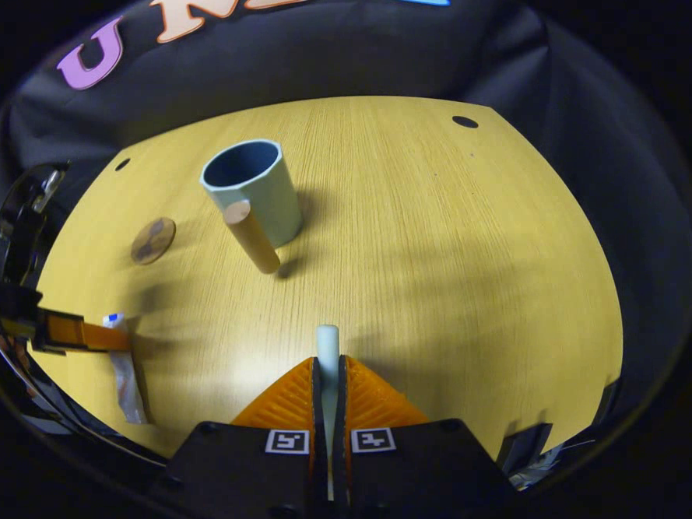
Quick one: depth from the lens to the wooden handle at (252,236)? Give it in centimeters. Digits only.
18.0

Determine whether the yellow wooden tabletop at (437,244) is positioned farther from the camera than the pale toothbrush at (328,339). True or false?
true

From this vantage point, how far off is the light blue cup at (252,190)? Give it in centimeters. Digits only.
18.1

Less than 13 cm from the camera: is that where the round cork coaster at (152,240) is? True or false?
false

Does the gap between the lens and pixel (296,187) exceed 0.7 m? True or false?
false

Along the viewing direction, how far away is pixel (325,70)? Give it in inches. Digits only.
15.9

